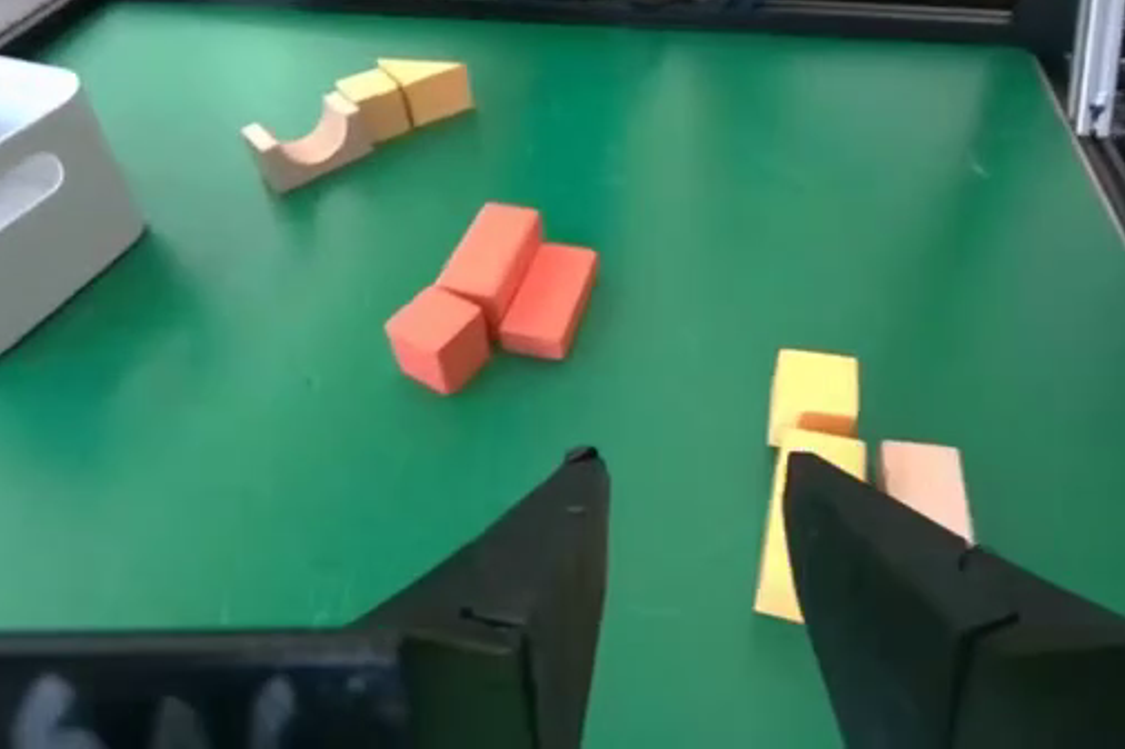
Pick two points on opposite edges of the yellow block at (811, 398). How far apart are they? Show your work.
Real size ≈ 3.2 cm
Edges: (772, 397), (856, 401)
Size in the image = √((856 − 772)² + (401 − 397)²) = 84 px
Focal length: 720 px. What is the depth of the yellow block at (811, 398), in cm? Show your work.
Depth = focal length × real size ÷ size in the image = 720 × 3.2 ÷ 84 = 27.4 cm
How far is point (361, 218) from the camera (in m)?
0.395
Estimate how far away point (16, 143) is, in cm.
30.8
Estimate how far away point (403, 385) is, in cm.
31.8
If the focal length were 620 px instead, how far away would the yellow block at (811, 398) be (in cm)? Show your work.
Depth = focal length × real size ÷ size in the image = 620 × 3.2 ÷ 84 = 23.6 cm
